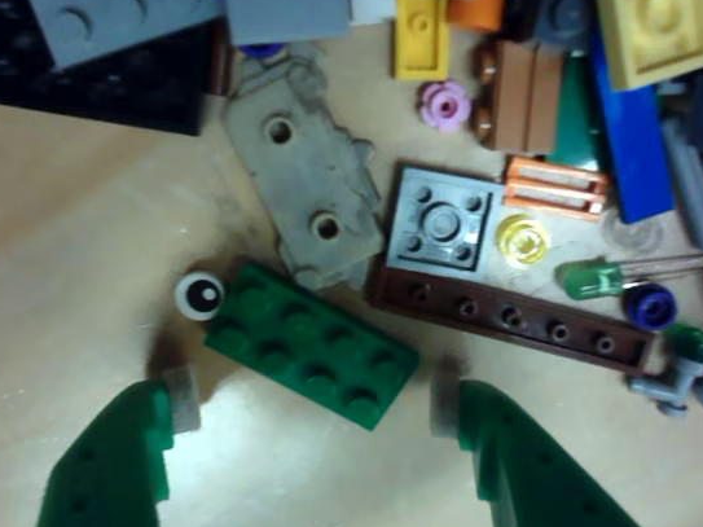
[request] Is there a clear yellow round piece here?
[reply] Yes, there is one.
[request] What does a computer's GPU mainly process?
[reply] Graphics and images
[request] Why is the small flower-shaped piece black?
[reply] The small flower-shaped piece is actually pink, not black.
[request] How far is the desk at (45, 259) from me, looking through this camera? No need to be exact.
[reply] 8 cm from the camera.
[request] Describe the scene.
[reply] Assorted toy building pieces in many colours lie on a light tan surface, mostly crowded toward the top and right. A small LED with metal leads is mixed in among them. Two green gripper fingers reach in from the bottom of the view.
